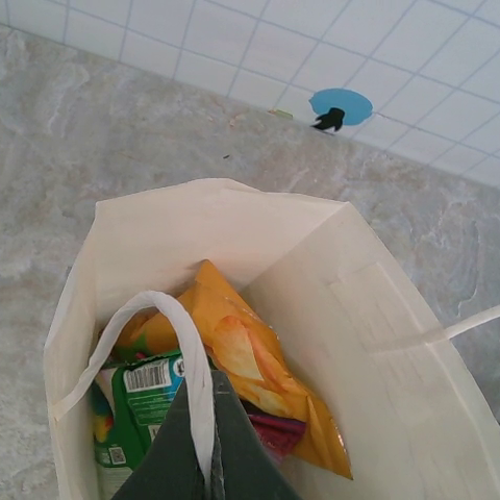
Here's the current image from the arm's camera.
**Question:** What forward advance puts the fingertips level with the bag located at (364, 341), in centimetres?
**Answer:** 8.8 centimetres

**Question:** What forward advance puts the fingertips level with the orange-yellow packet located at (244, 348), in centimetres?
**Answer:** 12.3 centimetres

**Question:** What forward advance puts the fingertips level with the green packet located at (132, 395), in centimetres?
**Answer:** 12.7 centimetres

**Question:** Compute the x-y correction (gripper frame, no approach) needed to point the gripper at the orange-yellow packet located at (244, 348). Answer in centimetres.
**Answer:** 2.5 centimetres to the right / 9.2 centimetres down

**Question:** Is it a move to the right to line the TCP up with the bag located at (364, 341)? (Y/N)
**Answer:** Y

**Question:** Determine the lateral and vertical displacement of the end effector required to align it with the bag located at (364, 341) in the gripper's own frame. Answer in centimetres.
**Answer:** 7.9 centimetres to the right / 5.8 centimetres down

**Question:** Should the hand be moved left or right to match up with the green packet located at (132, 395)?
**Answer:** Left

